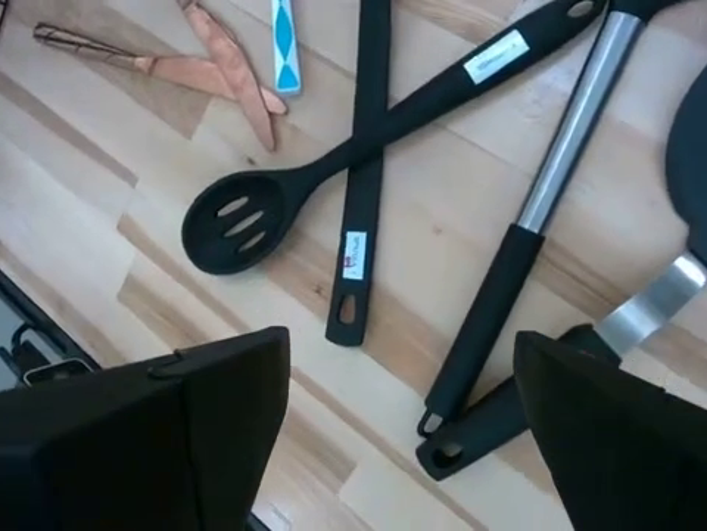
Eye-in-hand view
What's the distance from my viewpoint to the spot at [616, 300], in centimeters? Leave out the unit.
23.6
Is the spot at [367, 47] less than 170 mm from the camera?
no
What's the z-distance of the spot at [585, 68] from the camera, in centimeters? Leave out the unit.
22.7
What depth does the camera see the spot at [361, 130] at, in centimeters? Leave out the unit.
26.8
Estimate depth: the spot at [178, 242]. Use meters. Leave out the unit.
0.335
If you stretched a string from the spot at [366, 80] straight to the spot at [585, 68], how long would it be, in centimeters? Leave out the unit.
11.4
